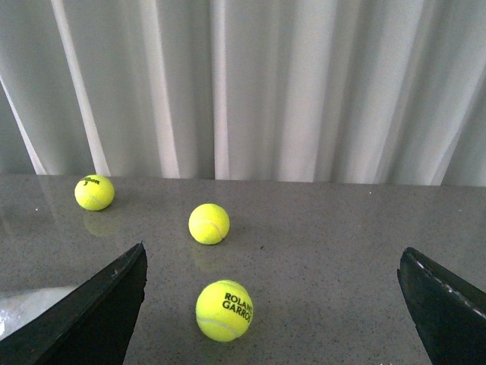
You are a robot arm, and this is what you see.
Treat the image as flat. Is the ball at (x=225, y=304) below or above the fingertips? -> Below
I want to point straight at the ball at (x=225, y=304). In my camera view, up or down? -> Down
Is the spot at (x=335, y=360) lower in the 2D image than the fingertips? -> Yes
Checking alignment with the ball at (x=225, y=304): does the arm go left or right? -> Left
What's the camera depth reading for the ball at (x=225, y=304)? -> Approx. 33.3cm
